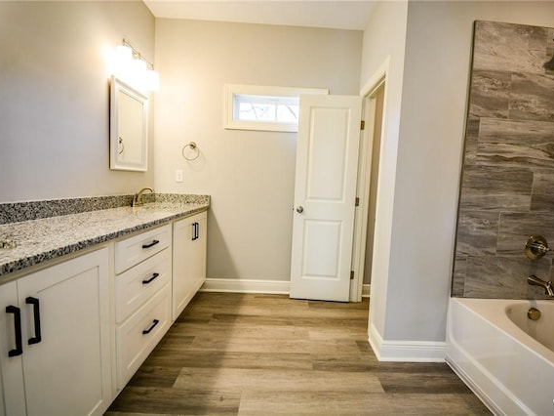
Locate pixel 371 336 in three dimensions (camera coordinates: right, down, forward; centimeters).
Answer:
(71, 96, 181)

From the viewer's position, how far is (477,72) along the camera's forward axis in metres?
1.45

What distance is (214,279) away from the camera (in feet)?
8.62

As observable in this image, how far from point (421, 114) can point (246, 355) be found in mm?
1936

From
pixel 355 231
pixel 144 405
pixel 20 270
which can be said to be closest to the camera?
pixel 20 270

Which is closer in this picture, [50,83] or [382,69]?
[50,83]

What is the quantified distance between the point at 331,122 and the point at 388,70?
68cm

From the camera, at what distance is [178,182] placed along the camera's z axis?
2.55 m

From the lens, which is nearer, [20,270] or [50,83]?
[20,270]

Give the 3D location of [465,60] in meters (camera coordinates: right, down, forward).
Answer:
(1.17, -0.92, 1.47)

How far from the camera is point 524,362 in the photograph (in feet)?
3.65

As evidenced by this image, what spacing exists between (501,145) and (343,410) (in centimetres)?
182

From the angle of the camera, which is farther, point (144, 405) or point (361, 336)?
point (361, 336)

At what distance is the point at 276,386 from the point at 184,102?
2.50 meters

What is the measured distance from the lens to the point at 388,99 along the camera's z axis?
168 cm

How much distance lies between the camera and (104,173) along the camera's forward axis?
1886 mm

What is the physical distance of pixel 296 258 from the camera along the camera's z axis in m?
2.46

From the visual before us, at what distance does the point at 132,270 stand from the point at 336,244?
5.73 ft

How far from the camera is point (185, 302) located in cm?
202

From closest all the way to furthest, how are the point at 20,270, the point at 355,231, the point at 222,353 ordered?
the point at 20,270
the point at 222,353
the point at 355,231

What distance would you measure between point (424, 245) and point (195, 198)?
2082 millimetres

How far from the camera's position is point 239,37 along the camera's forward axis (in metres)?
2.41

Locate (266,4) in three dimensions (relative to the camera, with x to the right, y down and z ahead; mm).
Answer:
(-81, -1763, 2124)
